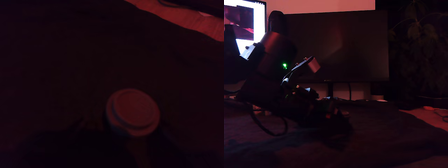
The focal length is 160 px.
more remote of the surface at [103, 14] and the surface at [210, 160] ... the surface at [103, 14]
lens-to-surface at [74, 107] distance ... 5 in
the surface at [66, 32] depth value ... 8 in
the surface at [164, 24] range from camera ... 9 in
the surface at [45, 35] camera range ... 7 in
